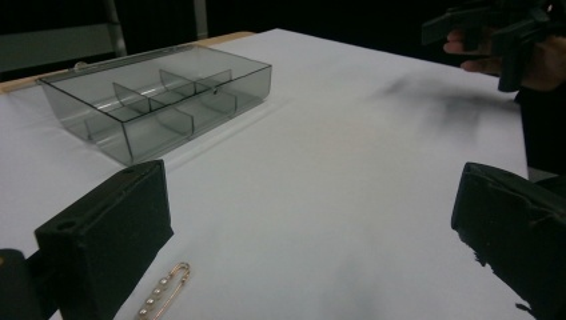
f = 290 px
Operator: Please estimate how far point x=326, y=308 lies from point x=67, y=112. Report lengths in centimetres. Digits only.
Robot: 26.0
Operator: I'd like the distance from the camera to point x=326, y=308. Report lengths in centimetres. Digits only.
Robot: 15.4
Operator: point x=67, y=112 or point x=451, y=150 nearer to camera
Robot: point x=67, y=112
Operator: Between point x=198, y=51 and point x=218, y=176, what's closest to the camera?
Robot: point x=218, y=176
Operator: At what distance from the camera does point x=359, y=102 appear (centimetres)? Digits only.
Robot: 37.6
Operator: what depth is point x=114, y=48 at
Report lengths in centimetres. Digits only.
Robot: 151.4
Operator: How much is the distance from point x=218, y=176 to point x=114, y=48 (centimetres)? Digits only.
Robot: 164.3
